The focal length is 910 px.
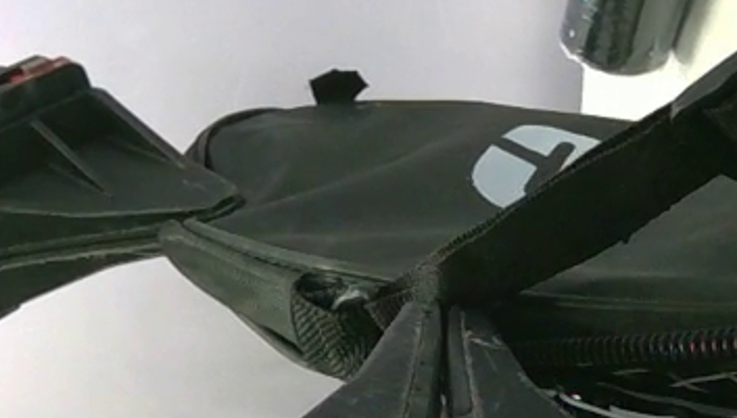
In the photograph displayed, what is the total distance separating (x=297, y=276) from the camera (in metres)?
0.193

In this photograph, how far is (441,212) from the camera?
24.3 centimetres

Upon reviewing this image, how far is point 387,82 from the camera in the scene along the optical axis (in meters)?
0.711

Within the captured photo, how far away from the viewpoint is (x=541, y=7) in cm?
69.9

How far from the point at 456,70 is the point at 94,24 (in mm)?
268

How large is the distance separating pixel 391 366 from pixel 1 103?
0.226 meters

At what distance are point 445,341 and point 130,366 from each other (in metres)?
0.683

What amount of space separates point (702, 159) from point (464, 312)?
0.042 m

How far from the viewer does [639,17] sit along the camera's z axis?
475 mm

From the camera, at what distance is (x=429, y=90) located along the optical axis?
0.718 meters

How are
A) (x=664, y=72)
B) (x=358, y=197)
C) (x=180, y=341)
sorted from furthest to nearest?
(x=180, y=341), (x=664, y=72), (x=358, y=197)

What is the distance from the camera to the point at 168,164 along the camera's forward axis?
0.936 feet

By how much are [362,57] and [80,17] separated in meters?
0.203

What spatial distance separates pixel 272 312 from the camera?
19.6cm

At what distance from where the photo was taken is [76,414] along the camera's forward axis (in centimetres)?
78.2

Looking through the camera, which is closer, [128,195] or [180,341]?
[128,195]

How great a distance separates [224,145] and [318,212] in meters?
0.061

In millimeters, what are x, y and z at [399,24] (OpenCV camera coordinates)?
(26, -141, 692)

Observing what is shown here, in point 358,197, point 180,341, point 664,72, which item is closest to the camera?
point 358,197

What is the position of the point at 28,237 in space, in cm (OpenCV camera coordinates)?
(-9.7, 0.8, 27.3)

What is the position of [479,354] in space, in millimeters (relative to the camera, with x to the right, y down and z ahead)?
(14, 18, 114)
